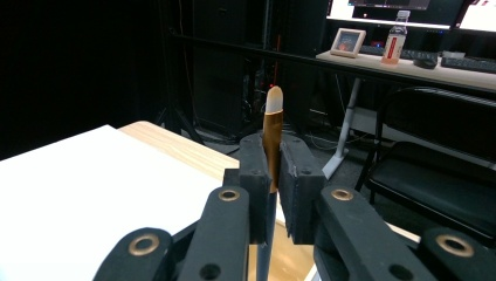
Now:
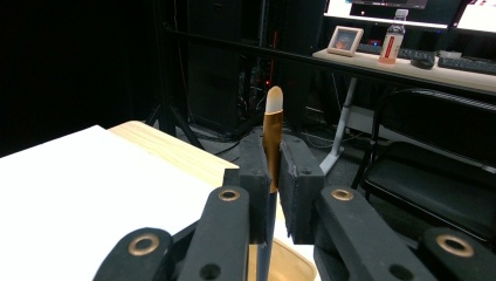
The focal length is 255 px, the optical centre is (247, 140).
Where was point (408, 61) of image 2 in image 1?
[411, 61]
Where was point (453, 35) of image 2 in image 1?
[456, 36]
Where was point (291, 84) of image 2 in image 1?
[295, 87]
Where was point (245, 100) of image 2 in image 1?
[249, 102]
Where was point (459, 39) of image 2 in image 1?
[462, 39]
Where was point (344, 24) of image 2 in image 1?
[347, 26]
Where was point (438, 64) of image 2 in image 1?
[440, 64]
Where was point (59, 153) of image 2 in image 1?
[72, 151]
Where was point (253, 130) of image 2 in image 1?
[257, 132]
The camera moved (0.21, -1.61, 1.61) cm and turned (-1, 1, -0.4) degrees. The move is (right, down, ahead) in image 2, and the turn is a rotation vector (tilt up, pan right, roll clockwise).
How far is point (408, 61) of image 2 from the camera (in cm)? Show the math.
Match in image 1: (411, 61)
Lens distortion: small
Corrected for the turn = (411, 61) rotated by (1, -1, 0.4) degrees = (406, 58)
Shift in y = 58 - 61 = -3 px, too small to triangulate
Depth ≈ 108.6 cm
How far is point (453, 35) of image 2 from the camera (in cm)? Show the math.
Match in image 1: (456, 36)
Lens distortion: small
Corrected for the turn = (456, 36) rotated by (1, -1, 0.4) degrees = (451, 34)
Shift in x = 451 - 453 = -2 px, too small to triangulate
Depth ≈ 128.6 cm
